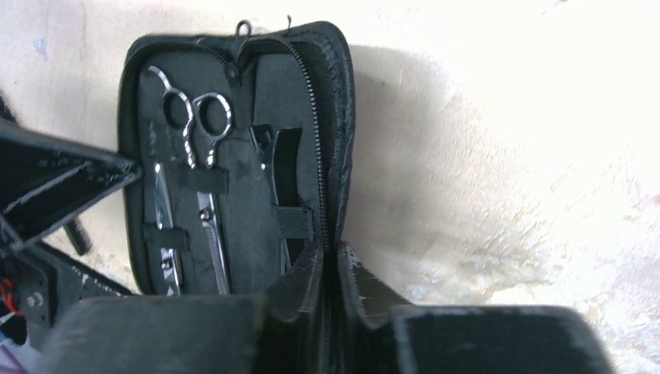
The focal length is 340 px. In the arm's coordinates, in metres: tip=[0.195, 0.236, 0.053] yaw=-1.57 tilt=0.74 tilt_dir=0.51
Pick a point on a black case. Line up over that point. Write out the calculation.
Black case: pixel (280, 73)
Spot straight below the gripper: (365, 225)
Error right in the image ≈ -0.041 m
Error up in the image ≈ 0.080 m
Image right, in the arm's axes = (cos(yaw), sin(yaw)) = (cos(-1.57), sin(-1.57)) = (0.001, -1.000)
Image up, in the arm's axes = (-sin(yaw), cos(yaw)) = (1.000, 0.001)
Move = error right · image right + error up · image up = -0.041 · (0.001, -1.000) + 0.080 · (1.000, 0.001) = (0.080, 0.041) m
Target = tip + move = (0.195, 0.236) + (0.080, 0.041) = (0.275, 0.277) m
Distance to move = √(0.080² + 0.041²) = 0.090 m
Lined up to begin with (within 0.02 m)? 0.090 ≥ 0.02, so no
